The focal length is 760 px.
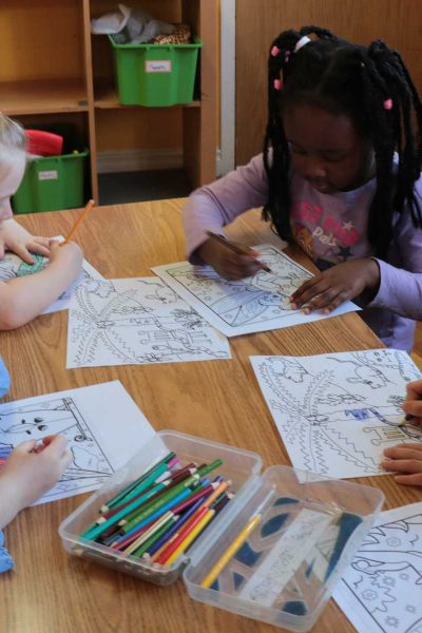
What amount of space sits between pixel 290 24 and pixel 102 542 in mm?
2716

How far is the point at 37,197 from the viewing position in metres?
2.87

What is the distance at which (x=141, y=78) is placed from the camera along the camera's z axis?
277cm

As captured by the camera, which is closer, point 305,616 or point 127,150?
point 305,616

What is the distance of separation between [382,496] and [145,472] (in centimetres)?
24

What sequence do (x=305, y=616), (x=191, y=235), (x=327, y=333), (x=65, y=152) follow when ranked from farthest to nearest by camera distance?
(x=65, y=152)
(x=191, y=235)
(x=327, y=333)
(x=305, y=616)

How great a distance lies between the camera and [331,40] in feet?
4.12

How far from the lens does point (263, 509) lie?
76 cm

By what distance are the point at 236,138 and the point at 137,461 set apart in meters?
2.86

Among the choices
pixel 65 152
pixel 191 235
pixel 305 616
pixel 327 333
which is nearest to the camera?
pixel 305 616

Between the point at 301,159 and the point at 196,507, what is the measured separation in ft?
2.30

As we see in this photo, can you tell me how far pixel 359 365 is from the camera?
3.36 feet

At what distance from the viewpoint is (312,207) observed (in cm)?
142

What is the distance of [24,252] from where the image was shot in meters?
1.35

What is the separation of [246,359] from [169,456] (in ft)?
0.87

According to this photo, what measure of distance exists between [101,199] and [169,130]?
0.53m

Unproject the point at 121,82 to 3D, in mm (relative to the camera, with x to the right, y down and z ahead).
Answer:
(-327, -857, 2785)

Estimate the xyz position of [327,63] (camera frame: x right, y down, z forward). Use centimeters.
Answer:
(19, -40, 121)

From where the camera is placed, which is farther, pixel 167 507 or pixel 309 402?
pixel 309 402

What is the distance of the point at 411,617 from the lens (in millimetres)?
644

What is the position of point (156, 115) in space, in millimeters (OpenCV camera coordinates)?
(-245, -906, 3426)

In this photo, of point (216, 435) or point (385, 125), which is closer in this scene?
point (216, 435)

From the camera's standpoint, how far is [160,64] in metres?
2.75
